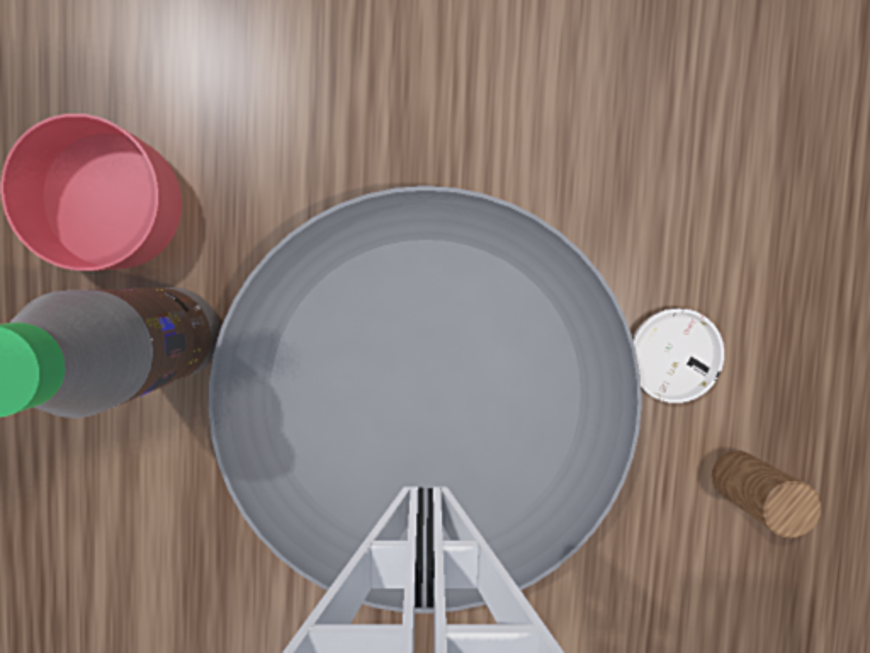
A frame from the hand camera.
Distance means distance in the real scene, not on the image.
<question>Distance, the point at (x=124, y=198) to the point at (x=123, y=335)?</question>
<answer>4.8 inches.</answer>
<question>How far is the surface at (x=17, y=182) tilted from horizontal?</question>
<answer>88°.</answer>
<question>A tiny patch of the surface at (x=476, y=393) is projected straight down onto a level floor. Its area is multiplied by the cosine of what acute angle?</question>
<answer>0°.</answer>
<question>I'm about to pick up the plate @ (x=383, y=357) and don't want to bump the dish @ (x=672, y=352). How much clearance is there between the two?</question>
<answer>0.6 inches.</answer>
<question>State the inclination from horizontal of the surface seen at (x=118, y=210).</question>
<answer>0°.</answer>
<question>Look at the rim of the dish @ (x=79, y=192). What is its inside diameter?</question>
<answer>2.9 inches.</answer>
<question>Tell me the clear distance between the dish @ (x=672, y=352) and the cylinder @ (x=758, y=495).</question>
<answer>1.6 inches.</answer>
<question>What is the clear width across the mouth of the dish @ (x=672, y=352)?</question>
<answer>2.0 inches.</answer>
